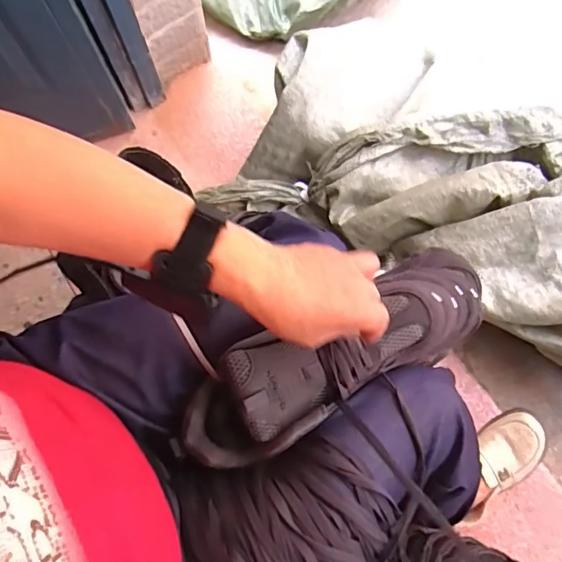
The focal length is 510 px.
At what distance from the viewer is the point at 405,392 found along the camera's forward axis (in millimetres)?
442

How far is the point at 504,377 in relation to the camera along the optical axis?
91.8 cm

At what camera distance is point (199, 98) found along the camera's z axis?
1.049 metres

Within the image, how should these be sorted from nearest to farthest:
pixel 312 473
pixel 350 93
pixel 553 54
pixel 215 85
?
pixel 312 473 → pixel 350 93 → pixel 215 85 → pixel 553 54

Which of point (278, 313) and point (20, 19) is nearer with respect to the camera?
point (278, 313)

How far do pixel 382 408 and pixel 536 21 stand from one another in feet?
4.127

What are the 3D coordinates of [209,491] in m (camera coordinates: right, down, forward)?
(-0.060, 0.175, 0.424)

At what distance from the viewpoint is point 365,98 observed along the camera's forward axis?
2.957ft

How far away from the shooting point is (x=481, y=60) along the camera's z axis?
1183mm

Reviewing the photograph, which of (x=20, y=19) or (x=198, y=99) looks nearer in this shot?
(x=20, y=19)

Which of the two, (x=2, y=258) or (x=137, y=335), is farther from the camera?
(x=2, y=258)

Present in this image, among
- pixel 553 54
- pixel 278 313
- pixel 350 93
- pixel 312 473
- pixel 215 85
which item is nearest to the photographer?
pixel 278 313

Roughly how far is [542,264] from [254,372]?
1.848 feet

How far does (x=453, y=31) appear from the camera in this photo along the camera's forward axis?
1.236 metres

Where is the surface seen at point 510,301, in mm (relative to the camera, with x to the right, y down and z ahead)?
(344, 31, 766)

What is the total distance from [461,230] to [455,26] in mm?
728

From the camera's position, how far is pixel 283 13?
1.088 meters

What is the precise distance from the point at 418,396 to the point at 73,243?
0.306 meters

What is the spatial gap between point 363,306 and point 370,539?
201 millimetres

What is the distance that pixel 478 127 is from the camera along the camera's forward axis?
0.883m

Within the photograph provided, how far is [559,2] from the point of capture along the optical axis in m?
1.290

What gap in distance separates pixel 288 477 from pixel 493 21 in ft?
4.220

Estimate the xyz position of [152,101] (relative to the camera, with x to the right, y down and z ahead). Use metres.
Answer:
(-0.266, -0.372, 1.059)
